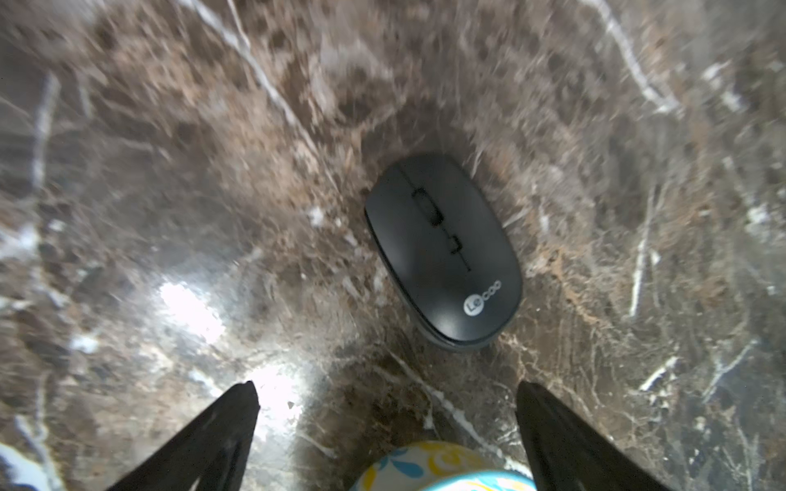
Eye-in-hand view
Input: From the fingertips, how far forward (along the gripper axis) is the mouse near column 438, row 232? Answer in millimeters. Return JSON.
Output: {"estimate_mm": 52}
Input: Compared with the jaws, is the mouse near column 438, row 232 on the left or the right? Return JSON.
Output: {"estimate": "right"}
